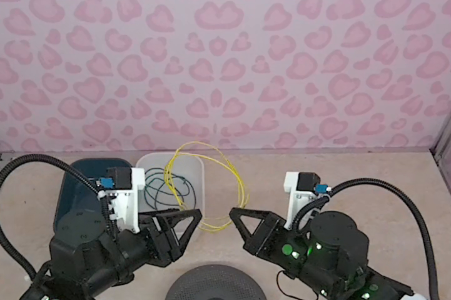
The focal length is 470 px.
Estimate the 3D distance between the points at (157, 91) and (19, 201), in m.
0.431
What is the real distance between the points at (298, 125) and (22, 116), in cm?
69.9
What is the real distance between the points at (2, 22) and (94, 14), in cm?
19.6
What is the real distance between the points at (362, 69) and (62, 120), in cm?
73.4
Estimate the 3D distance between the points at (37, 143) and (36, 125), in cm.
6.5
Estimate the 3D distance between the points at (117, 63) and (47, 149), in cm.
33.8
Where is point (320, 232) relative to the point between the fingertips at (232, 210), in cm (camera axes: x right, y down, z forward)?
9.4, 2.0, -17.6
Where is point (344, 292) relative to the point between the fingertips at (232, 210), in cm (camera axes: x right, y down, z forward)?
12.9, 9.8, -15.9
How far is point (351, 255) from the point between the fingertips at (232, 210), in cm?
24.0
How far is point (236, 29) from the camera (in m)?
1.004
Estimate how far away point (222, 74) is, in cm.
109.0
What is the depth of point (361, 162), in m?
1.220
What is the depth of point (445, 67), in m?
1.080
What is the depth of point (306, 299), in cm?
68.7
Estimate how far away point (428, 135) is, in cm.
124.3
